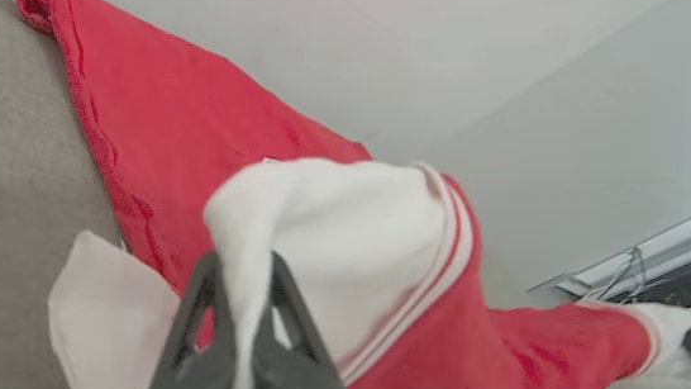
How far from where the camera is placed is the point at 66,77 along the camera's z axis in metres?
0.283

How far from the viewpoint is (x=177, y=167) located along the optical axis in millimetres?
296

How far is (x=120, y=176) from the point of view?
26.1 centimetres

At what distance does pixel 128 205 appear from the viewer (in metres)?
0.256

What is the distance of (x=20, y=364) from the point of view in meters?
0.184

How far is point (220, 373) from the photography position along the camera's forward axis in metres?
0.078

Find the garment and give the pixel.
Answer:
(171, 105)

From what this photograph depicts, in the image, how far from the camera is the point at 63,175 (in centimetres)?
24.5
